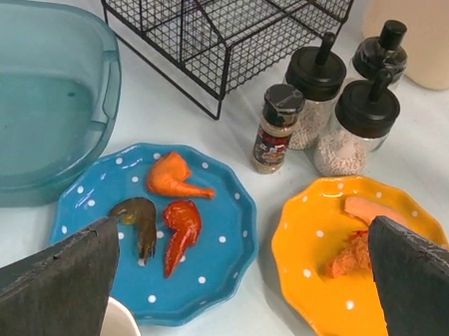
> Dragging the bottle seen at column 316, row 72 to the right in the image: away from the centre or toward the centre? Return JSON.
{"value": "away from the centre"}
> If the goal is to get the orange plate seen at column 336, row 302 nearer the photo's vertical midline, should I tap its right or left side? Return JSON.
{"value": "right"}
